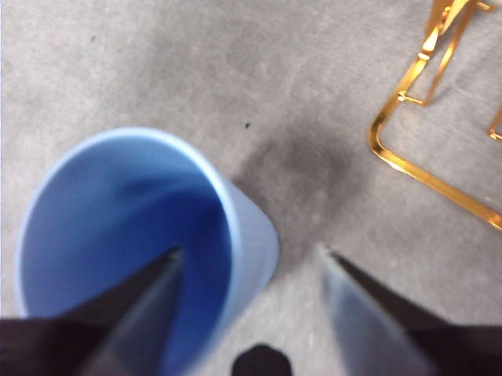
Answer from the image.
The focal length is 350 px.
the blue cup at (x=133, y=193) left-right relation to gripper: left
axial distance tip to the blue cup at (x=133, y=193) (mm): 39
